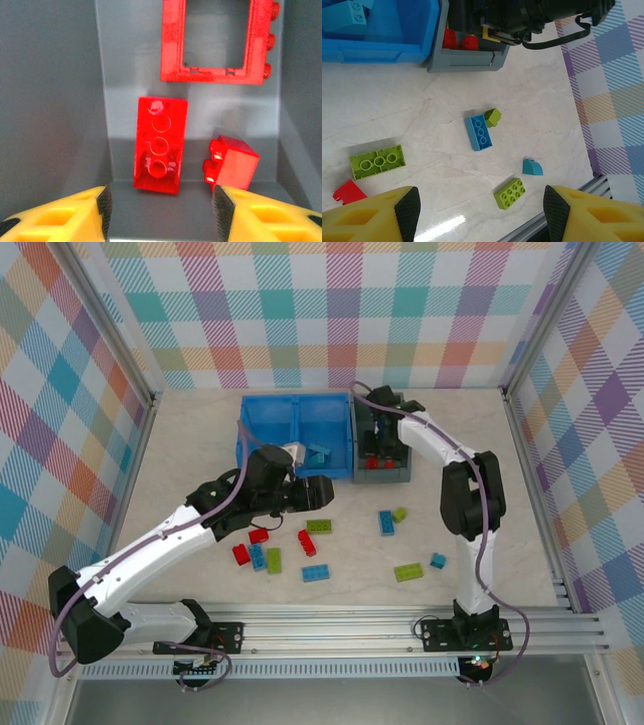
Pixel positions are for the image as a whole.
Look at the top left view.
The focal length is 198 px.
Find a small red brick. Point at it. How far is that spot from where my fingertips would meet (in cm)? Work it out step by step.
Where the fingertips would meet: at (161, 196), depth ≈ 9.3 cm
Small red brick: at (231, 166), depth ≈ 11.8 cm
Ahead = object depth - fingertip depth = 11.8 - 9.3 = 2.5 cm
Right of the fingertips ≈ 4.2 cm
Down from the fingertips ≈ -0.8 cm
Total distance = sqrt(ahead^2 + right^2 + down^2) = sqrt(2.5^2 + 4.2^2 + (-0.8)^2) = 5.0 cm
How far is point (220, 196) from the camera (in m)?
0.08
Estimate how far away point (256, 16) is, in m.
0.10
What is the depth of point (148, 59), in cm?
14.7
